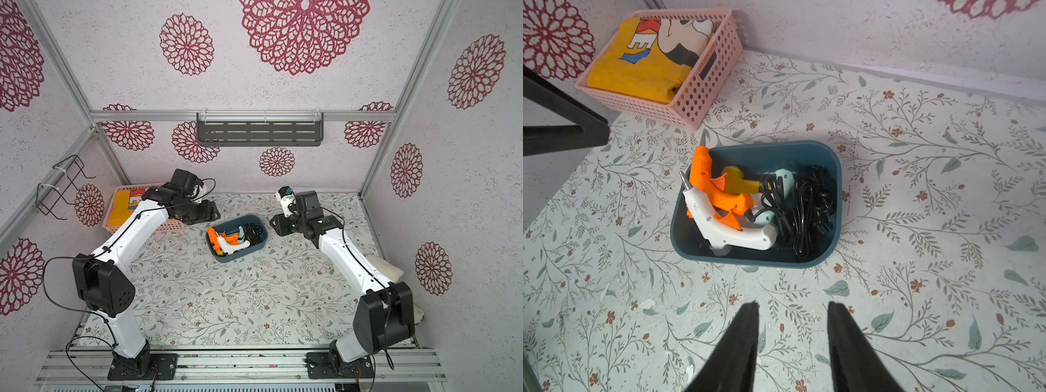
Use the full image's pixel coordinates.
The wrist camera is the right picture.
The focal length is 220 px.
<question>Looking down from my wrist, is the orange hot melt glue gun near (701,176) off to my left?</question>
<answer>Yep</answer>
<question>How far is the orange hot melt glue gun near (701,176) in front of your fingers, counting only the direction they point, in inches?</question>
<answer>8.9</answer>
